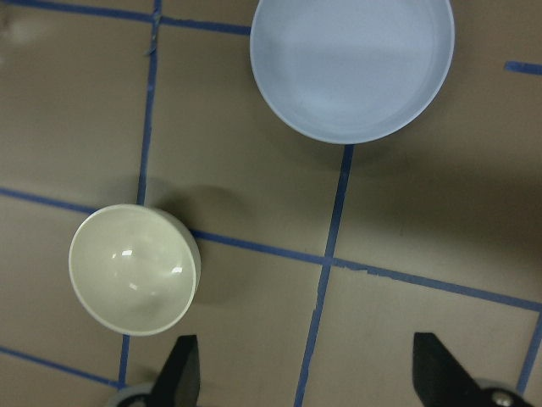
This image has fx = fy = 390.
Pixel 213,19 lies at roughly 437 millimetres from the camera.
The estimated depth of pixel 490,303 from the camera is 428 millimetres.
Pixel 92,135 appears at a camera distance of 483 millimetres.
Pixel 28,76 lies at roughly 487 millimetres from the camera.
